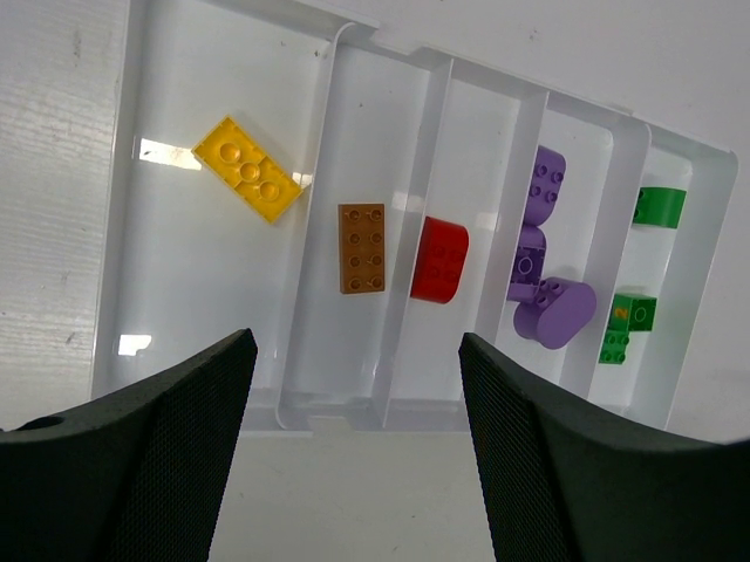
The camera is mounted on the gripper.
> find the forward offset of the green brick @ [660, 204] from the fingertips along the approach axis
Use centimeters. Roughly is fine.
Around 21 cm
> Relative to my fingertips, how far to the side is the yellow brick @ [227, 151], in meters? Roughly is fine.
Left 0.08 m
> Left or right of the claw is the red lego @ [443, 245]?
Right
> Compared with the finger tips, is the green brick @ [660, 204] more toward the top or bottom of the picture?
Top
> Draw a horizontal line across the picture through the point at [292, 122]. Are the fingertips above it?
No
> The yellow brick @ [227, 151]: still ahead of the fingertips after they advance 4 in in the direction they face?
Yes
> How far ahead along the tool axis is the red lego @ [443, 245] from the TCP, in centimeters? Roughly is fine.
Around 15 cm
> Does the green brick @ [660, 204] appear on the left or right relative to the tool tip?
Right
